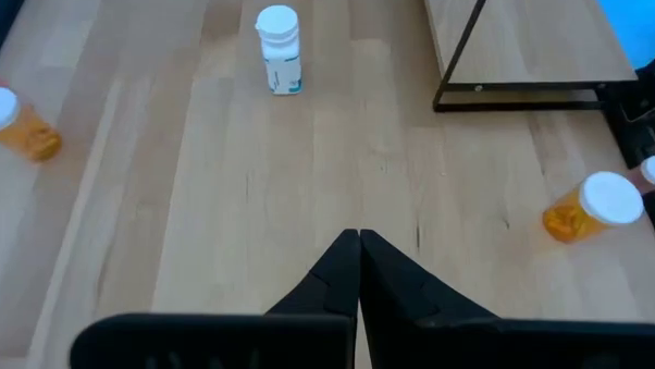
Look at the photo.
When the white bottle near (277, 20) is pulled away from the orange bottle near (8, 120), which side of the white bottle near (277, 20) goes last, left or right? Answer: left
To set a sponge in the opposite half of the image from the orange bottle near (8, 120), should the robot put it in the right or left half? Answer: right
